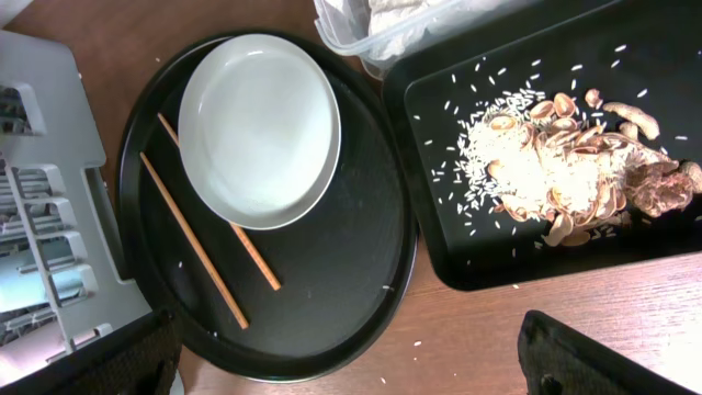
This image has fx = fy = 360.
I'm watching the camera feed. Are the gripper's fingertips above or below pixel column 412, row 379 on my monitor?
Above.
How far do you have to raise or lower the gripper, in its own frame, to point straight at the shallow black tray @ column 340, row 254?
5 in down.
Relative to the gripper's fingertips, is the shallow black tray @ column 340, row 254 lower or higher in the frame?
Higher.
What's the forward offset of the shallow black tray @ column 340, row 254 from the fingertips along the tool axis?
Roughly 9 in.
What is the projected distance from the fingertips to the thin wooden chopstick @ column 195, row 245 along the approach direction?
Roughly 11 in.
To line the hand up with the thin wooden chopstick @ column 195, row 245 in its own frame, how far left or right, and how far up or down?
7 in to the left; 6 in down.
